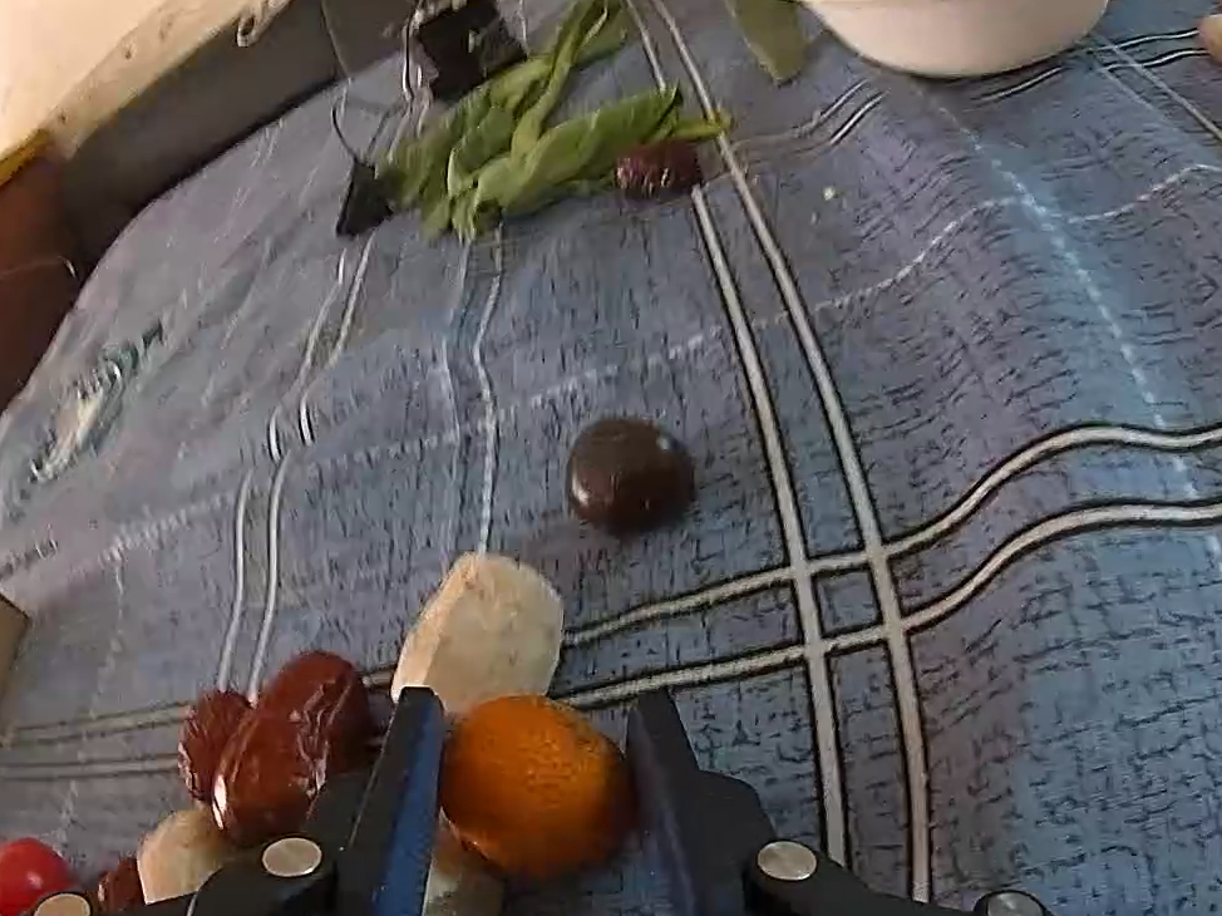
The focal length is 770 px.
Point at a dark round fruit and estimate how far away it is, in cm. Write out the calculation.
Location: (626, 469)
Edges: (568, 475), (694, 475)
Apparent size = 694 − 568 = 126 px
Physical size ≈ 2.6 cm
Depth = focal length × physical size / apparent size = 770 × 2.6 / 126 = 15.9 cm
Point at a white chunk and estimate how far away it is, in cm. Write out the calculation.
Location: (487, 634)
Edges: (420, 616), (556, 665)
Apparent size = √((556 − 420)² + (665 − 616)²) = 145 px
Physical size ≈ 2.7 cm
Depth = focal length × physical size / apparent size = 770 × 2.7 / 145 = 14.3 cm
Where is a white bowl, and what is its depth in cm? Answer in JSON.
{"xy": [975, 23], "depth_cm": 16.2}
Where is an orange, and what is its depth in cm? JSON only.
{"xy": [536, 793], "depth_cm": 11.2}
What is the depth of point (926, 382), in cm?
14.2
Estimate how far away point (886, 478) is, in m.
0.137
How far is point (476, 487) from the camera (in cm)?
19.3
